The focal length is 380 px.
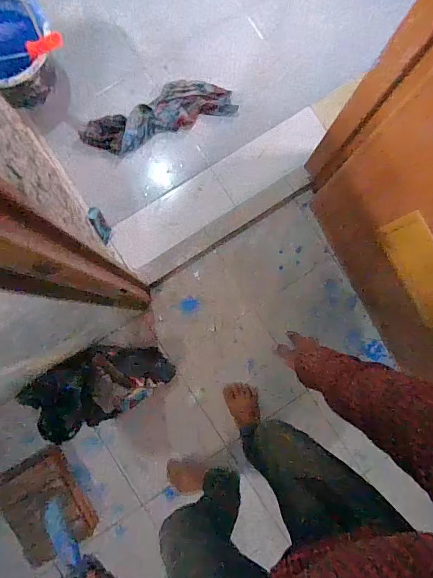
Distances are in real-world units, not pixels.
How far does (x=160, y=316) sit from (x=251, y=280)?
0.30m

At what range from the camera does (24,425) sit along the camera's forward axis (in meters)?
1.06

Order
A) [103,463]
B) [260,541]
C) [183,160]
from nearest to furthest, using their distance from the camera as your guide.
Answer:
1. [260,541]
2. [103,463]
3. [183,160]

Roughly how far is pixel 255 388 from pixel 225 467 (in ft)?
0.78

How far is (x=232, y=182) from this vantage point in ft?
4.03

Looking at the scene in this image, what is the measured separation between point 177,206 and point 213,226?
16.1 cm

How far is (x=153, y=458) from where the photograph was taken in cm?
112.8

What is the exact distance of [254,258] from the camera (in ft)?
3.91

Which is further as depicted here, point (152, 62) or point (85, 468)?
point (152, 62)

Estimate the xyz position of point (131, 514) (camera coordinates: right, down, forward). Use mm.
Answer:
(-240, 638, 1085)

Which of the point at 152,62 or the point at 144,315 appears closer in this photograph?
the point at 144,315

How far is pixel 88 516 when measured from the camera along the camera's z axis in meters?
1.07

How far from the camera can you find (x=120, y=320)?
1.13 meters

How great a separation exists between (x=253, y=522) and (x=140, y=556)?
32.5 centimetres

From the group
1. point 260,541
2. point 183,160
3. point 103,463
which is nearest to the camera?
point 260,541

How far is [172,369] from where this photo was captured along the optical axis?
1.15 metres

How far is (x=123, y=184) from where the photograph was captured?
1249 mm

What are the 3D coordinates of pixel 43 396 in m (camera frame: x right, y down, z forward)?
(-0.485, 0.301, 1.071)

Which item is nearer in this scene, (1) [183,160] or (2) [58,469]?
(2) [58,469]

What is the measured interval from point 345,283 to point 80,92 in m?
1.04

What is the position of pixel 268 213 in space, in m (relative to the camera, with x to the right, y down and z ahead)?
(0.163, -0.235, 1.196)

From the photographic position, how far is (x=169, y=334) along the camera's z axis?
1159 millimetres

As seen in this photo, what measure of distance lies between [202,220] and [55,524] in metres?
0.97
